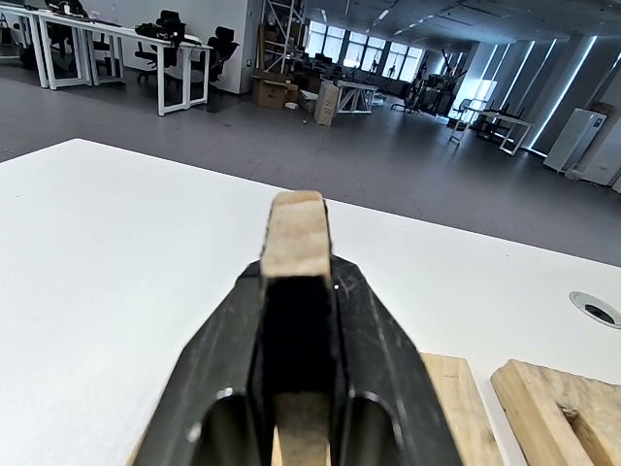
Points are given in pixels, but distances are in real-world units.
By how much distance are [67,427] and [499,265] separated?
0.418 m

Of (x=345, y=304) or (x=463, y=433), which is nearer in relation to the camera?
(x=345, y=304)

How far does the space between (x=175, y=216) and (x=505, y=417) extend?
32.1 centimetres

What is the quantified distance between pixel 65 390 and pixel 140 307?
63mm

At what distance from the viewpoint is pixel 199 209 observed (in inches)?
12.75

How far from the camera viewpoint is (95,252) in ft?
0.777

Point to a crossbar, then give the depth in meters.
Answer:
[296,228], 0.071 meters

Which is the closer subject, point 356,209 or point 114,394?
point 114,394

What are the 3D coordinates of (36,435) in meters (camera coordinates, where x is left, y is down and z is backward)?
(0.126, 0.087, -0.133)

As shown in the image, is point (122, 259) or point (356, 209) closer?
point (122, 259)

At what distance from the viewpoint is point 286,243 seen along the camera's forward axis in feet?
0.217

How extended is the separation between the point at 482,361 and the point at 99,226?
340mm

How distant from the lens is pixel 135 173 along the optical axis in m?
0.358

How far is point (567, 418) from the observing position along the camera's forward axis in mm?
175

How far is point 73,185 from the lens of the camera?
1.012 feet

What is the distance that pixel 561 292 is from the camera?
0.340 metres

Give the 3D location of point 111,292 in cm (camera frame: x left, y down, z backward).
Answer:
(14.0, 3.2, -20.8)

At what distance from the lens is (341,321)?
0.213ft
